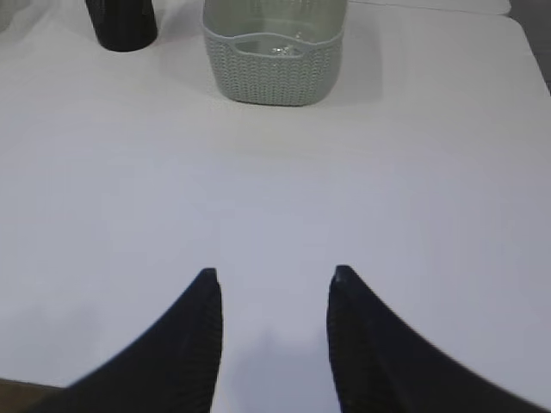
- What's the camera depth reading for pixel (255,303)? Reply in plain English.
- It's 34.6 centimetres away.
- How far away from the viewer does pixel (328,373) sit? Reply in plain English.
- Around 31.5 centimetres.
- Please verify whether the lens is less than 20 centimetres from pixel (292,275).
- no
